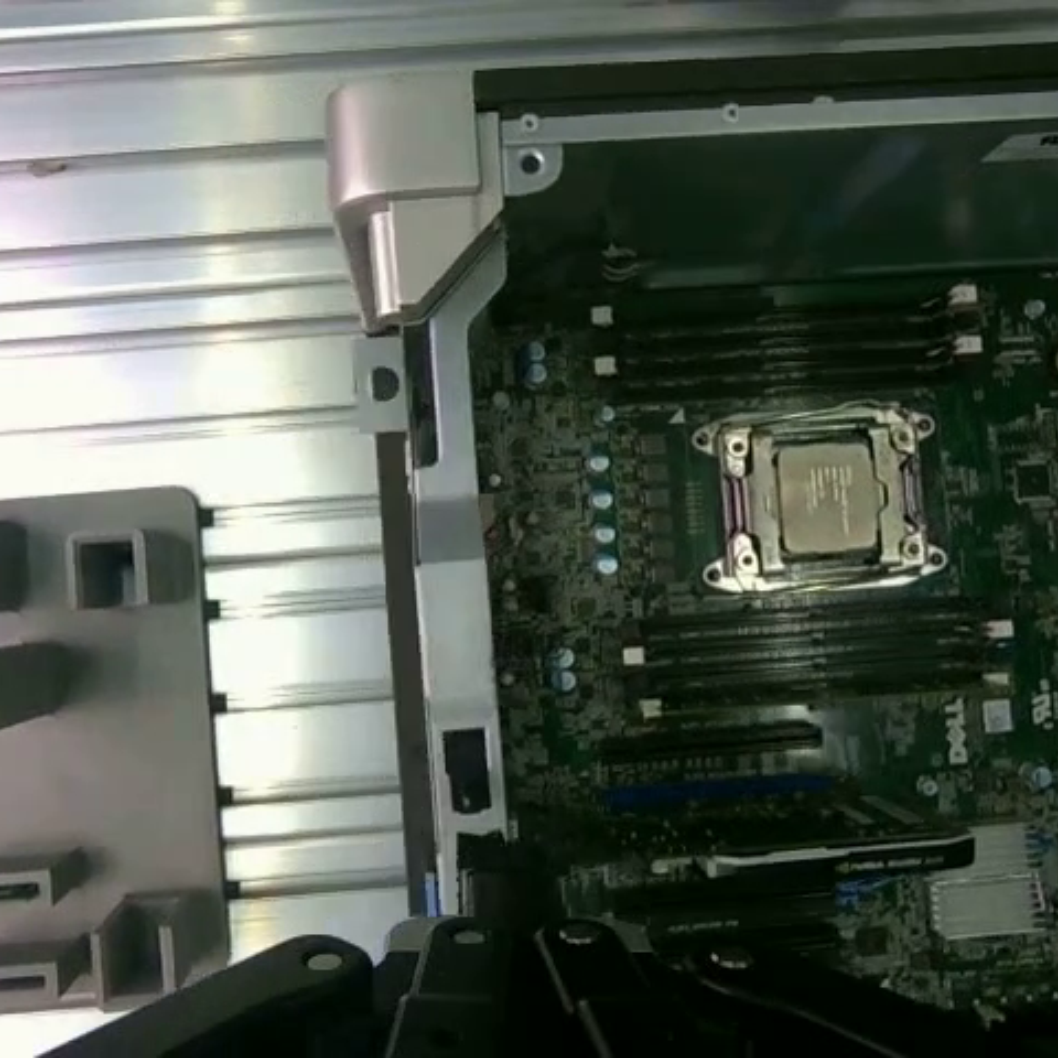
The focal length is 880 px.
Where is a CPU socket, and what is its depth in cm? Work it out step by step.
Position in the image: (821, 486)
Edge pixels: (724, 506), (920, 490)
Span in pixels = √((920 - 724)² + (506 - 490)²) = 197 px
Physical span ≈ 8.2 cm
Distance = focal length · physical span / span in pixels = 880 · 8.2 / 197 = 36.6 cm
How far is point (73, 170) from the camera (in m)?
0.380
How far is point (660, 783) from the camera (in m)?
0.355
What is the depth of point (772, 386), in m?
0.362
